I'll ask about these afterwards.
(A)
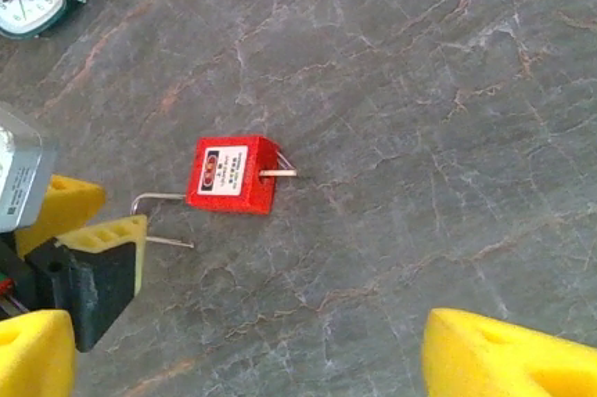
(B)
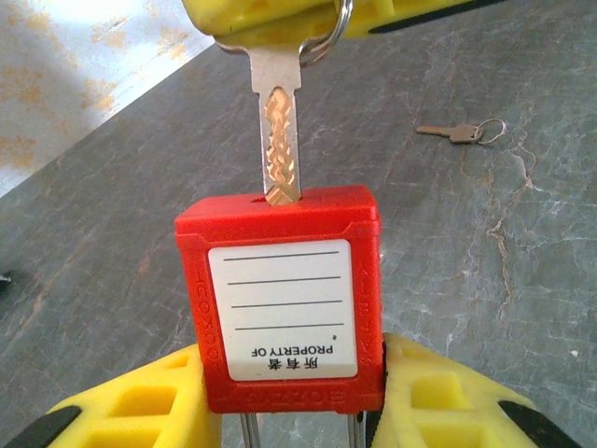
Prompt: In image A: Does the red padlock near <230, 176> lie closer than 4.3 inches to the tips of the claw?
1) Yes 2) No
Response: 2

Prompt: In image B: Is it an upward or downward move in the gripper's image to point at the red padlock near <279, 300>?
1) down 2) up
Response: 2

